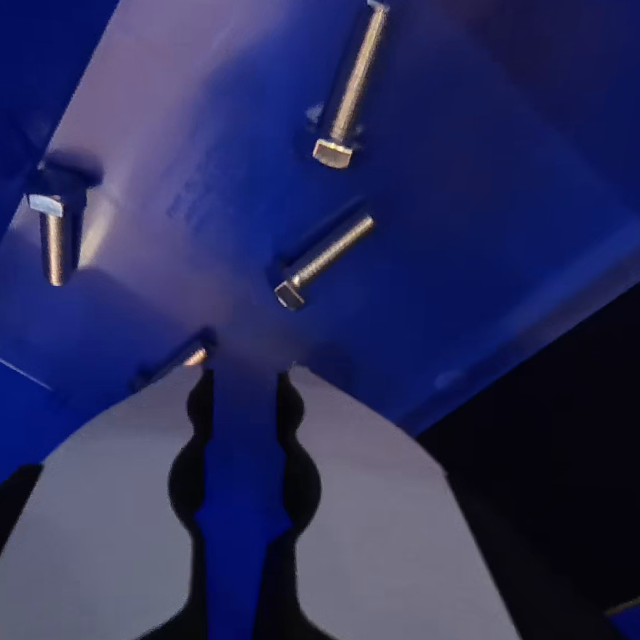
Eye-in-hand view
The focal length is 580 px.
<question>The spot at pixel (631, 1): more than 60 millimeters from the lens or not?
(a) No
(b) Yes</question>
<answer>b</answer>
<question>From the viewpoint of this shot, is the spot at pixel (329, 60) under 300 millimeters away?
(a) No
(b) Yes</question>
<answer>b</answer>
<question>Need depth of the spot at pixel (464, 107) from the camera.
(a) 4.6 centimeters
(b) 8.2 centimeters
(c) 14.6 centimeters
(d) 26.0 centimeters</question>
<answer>c</answer>
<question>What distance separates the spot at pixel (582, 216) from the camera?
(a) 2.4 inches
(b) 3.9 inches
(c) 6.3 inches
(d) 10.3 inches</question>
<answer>c</answer>
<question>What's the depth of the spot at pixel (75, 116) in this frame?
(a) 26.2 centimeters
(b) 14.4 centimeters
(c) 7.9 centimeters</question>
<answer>b</answer>
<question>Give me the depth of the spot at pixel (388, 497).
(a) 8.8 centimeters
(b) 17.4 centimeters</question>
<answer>a</answer>
